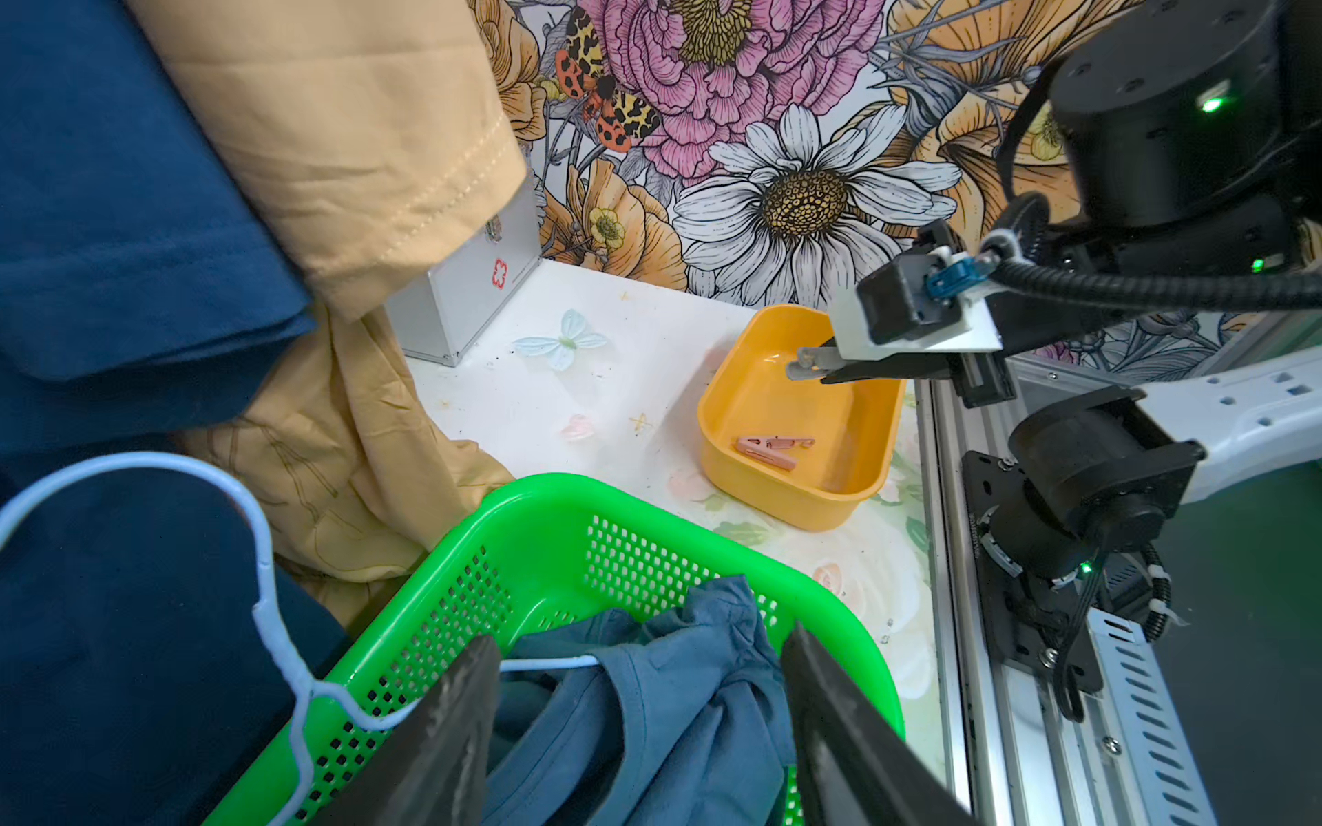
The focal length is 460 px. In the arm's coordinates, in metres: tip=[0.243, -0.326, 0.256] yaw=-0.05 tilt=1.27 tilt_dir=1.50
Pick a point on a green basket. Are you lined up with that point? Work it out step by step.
Green basket: at (562, 548)
Where the gripper would land if it went straight down: (629, 798)
Offset right in the picture: about -0.052 m
Offset up in the picture: about 0.139 m
Picture right, in the arm's axes = (cos(yaw), sin(yaw)) = (cos(-0.05), sin(-0.05)) = (0.999, -0.050)
Picture up, in the arm's axes = (-sin(yaw), cos(yaw)) = (0.050, 0.999)
Move = offset right * picture right + offset up * picture up = -0.052 * (0.999, -0.050) + 0.139 * (0.050, 0.999) = (-0.045, 0.141) m
Target = tip + move = (0.243, -0.326) + (-0.045, 0.141) = (0.198, -0.185) m
Length of the move = sqrt((-0.045)^2 + 0.141^2) = 0.148 m
Lined up (within 0.02 m)? 0.148 >= 0.02, so no
